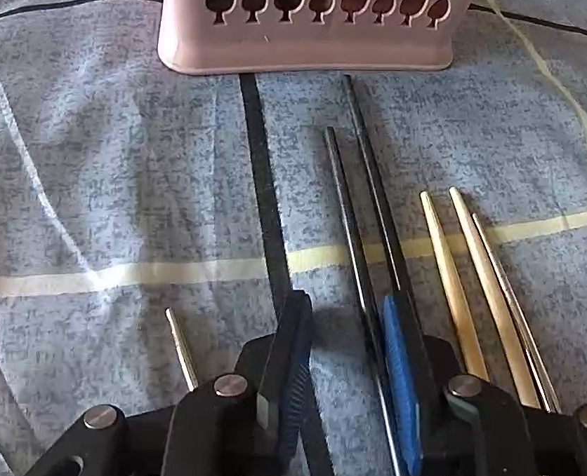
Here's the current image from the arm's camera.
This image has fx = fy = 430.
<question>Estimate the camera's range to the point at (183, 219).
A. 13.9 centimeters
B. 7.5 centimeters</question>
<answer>A</answer>
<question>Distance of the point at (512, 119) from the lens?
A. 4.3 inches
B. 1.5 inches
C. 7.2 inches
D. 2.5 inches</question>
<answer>C</answer>
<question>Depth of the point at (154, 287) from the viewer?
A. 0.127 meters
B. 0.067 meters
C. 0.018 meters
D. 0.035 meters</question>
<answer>A</answer>
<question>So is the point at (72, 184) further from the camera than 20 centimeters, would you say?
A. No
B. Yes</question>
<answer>A</answer>
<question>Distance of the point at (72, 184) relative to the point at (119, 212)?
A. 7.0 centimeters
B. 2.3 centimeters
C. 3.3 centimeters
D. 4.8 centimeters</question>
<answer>B</answer>
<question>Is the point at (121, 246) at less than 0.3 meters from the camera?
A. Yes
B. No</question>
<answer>A</answer>
